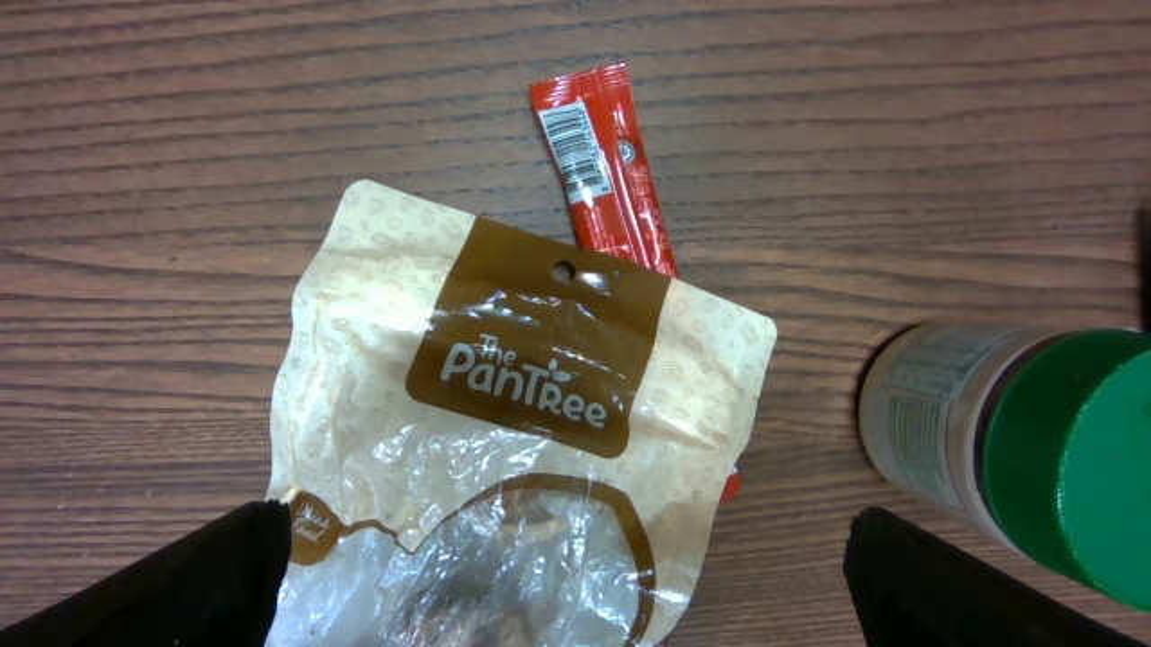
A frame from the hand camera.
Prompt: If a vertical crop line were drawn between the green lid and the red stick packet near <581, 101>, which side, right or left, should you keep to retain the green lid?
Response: Right.

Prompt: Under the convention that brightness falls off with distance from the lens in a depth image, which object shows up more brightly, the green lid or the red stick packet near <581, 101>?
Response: The green lid.

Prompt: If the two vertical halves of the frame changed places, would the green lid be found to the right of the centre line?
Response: No.

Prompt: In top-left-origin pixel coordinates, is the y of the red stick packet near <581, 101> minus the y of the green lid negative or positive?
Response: Negative.

